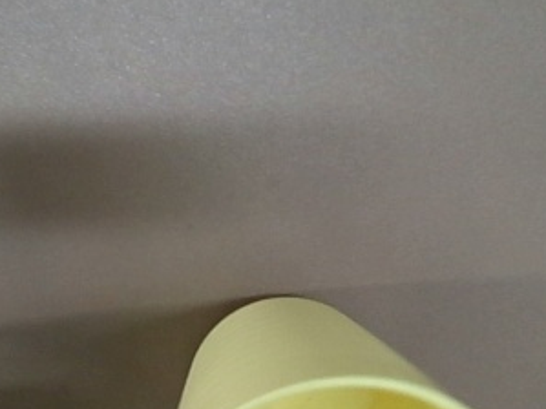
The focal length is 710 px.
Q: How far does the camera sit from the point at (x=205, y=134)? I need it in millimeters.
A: I'd estimate 205 millimeters.
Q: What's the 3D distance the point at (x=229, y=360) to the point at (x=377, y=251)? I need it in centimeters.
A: Approximately 7.1 centimeters.
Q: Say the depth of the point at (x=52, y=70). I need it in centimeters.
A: The depth is 19.2 centimeters.
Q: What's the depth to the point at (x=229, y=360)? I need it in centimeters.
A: Around 16.9 centimeters.
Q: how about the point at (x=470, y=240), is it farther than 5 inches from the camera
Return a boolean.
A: true
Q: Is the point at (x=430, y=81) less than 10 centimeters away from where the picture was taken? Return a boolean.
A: false
